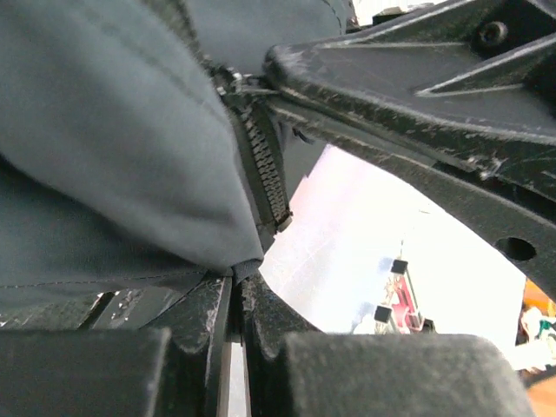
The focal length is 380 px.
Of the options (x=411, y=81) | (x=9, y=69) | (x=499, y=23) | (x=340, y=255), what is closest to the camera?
(x=9, y=69)

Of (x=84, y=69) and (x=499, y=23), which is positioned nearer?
(x=84, y=69)

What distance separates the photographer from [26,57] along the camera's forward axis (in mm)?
68

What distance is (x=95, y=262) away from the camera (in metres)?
0.10

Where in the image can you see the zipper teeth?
[266, 174]

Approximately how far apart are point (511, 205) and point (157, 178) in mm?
86

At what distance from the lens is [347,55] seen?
0.10 meters

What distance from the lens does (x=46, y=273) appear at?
9.4 centimetres

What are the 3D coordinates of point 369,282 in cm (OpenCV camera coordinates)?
(16.0, 13.2, 68.2)

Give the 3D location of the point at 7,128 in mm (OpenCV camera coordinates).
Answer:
(-58, -17, 75)

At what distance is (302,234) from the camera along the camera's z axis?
0.46 metres

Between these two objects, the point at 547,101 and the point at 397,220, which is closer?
the point at 547,101

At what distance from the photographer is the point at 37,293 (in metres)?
0.10

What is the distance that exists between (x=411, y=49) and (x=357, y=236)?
0.52m

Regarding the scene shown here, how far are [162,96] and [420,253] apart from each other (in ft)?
2.80

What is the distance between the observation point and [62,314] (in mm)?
221

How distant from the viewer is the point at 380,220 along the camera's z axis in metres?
0.68

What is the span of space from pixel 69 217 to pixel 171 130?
0.135 ft
